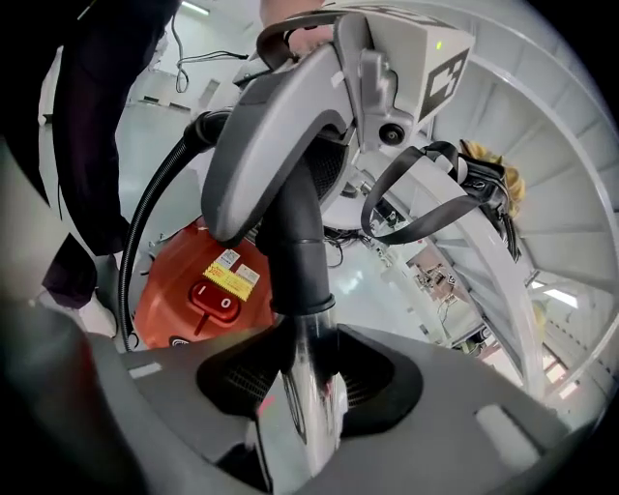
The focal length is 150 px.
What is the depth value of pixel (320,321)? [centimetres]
about 7.2 centimetres
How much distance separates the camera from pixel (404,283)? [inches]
about 33.9 inches
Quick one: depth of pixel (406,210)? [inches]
about 26.6 inches
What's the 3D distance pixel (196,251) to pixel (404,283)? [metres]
about 1.071 metres
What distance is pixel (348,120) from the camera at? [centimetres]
about 6.8 centimetres
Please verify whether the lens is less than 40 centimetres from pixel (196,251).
yep
